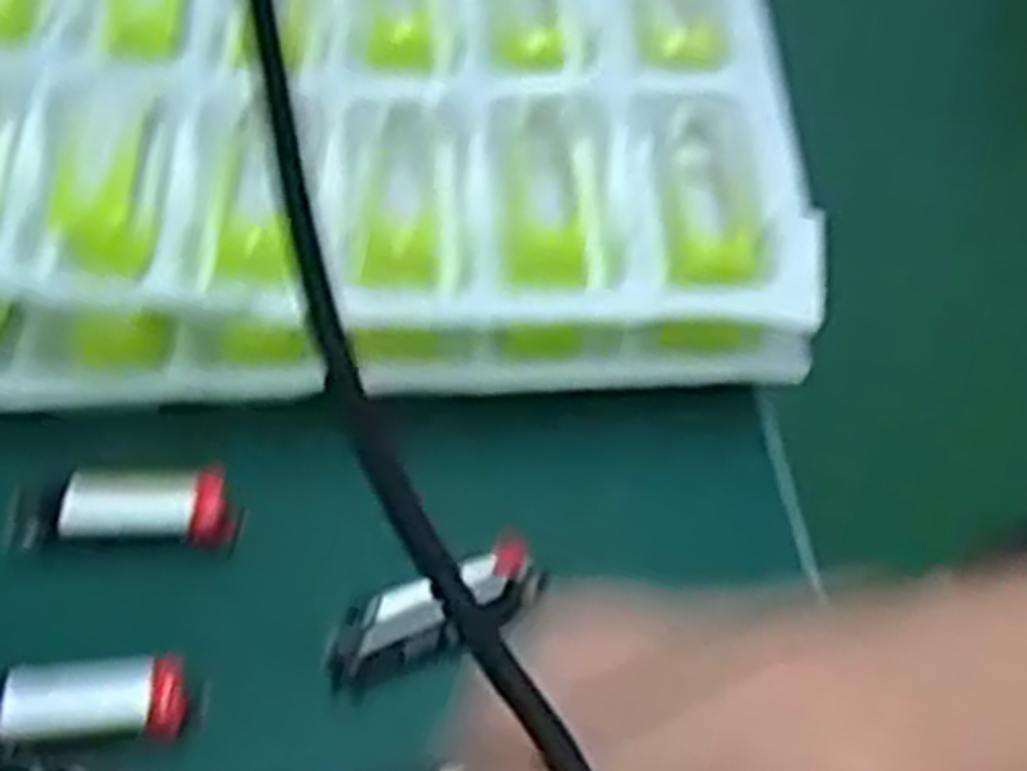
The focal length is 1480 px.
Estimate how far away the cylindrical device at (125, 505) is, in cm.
45.0
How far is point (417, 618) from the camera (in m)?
0.420
